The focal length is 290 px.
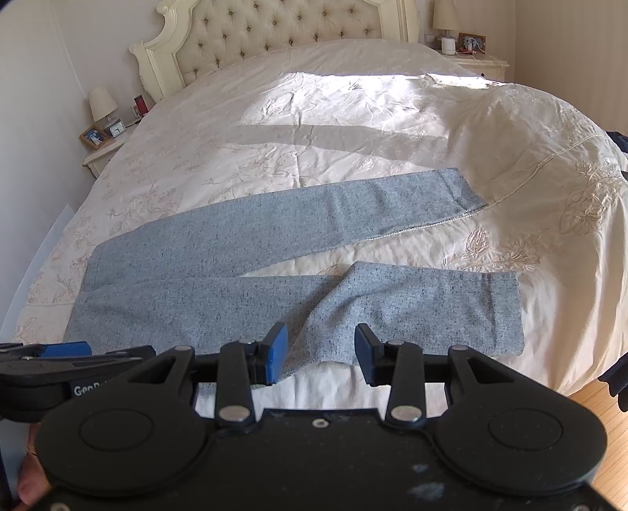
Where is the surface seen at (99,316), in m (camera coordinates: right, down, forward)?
(-0.448, 0.123, 0.479)

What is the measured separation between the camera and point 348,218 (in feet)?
1.80

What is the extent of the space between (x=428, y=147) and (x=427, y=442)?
72.5 cm

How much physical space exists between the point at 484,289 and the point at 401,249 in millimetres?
156

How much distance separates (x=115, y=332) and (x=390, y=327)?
1.608 ft

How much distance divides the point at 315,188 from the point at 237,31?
164.0 centimetres

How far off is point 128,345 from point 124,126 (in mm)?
2033

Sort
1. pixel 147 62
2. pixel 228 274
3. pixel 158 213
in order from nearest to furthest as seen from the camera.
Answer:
pixel 228 274, pixel 158 213, pixel 147 62

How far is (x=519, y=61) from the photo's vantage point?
1.59 meters

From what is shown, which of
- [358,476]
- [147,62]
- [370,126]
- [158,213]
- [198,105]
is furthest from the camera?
[147,62]

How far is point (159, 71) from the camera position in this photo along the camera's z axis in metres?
1.55

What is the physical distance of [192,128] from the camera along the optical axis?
42.89 inches

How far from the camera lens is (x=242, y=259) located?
1.707 feet

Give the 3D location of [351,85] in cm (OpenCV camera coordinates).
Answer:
(15.6, -72.8, 109.6)

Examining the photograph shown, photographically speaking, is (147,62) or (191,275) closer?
(191,275)

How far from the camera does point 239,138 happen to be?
881 mm

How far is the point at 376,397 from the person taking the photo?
341 millimetres

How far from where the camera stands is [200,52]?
4.957 feet

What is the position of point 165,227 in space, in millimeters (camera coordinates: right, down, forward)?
(-348, -66, 619)

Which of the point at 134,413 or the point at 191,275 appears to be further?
the point at 191,275

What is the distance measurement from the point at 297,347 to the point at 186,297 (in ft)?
0.77

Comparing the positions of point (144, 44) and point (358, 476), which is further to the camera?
point (144, 44)

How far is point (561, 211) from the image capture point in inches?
14.10
